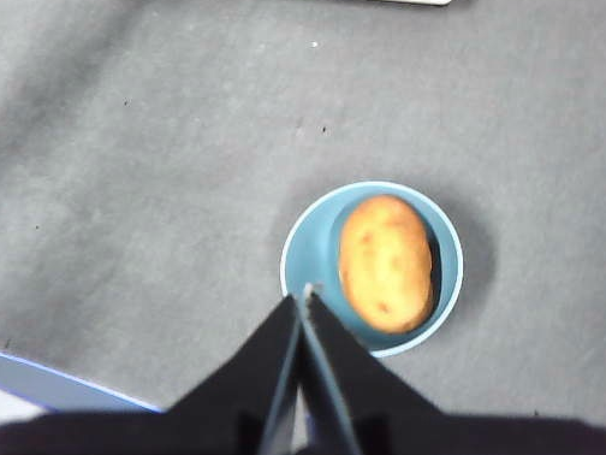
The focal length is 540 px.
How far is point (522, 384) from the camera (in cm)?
35.7
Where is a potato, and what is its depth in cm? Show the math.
Location: (385, 256)
Opposite edges: (381, 195), (388, 332)
Span in pixels = √((388 − 381)² + (332 − 195)²) = 137 px
Actual span ≈ 9.3 cm
Distance = focal length × actual span / span in pixels = 540 × 9.3 / 137 = 36.7 cm
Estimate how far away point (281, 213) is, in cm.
45.5
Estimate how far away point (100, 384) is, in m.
0.44
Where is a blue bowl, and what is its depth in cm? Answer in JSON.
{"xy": [310, 252], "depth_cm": 40.1}
